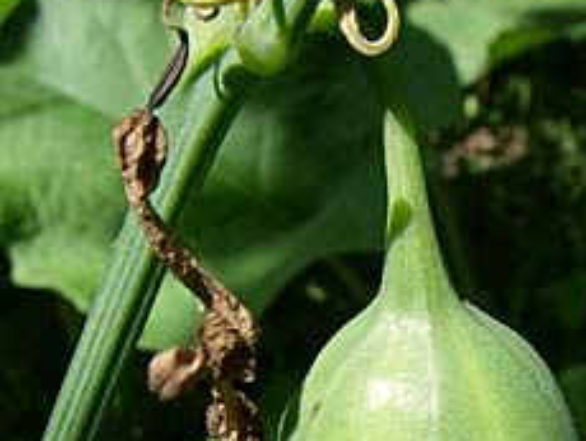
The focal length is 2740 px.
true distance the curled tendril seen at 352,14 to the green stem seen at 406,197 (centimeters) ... 2.5
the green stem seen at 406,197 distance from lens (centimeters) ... 36.7
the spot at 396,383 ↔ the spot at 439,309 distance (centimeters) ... 1.2
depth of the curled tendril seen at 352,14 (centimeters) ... 36.1
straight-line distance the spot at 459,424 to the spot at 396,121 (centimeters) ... 4.1
